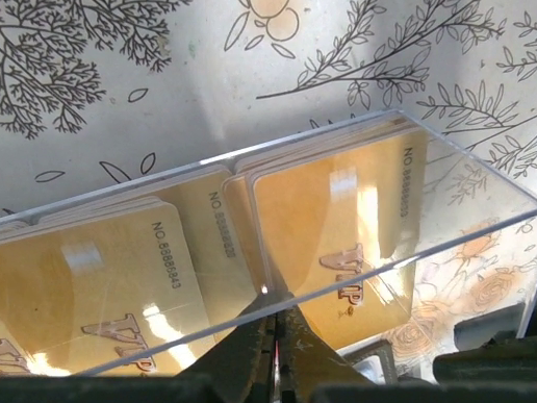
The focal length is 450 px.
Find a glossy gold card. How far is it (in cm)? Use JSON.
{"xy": [91, 291], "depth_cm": 12.8}
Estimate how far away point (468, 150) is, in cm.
15.7
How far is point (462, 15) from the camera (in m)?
0.127
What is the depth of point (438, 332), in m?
0.225
